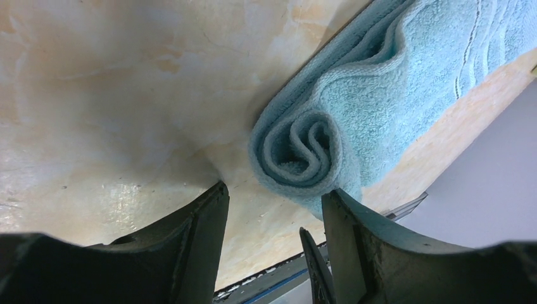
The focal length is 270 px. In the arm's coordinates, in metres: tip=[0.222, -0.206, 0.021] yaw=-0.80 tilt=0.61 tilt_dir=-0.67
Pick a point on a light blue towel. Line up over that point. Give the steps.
Light blue towel: at (418, 49)
Going straight down, the gripper lands at: (256, 167)
Gap right in the picture: about 0.098 m
Gap up in the picture: about 0.052 m
Picture right, in the arm's axes = (cos(yaw), sin(yaw)) = (cos(-0.80), sin(-0.80)) = (0.697, -0.717)
Picture up, in the arm's axes = (-sin(yaw), cos(yaw)) = (0.717, 0.697)
Move = gap right * picture right + gap up * picture up = 0.098 * (0.697, -0.717) + 0.052 * (0.717, 0.697) = (0.106, -0.034) m
Target = tip + move = (0.222, -0.206) + (0.106, -0.034) = (0.328, -0.240) m
Distance to move = sqrt(0.106^2 + (-0.034)^2) = 0.111 m
Already lined up (within 0.02 m)? 0.111 >= 0.02, so no
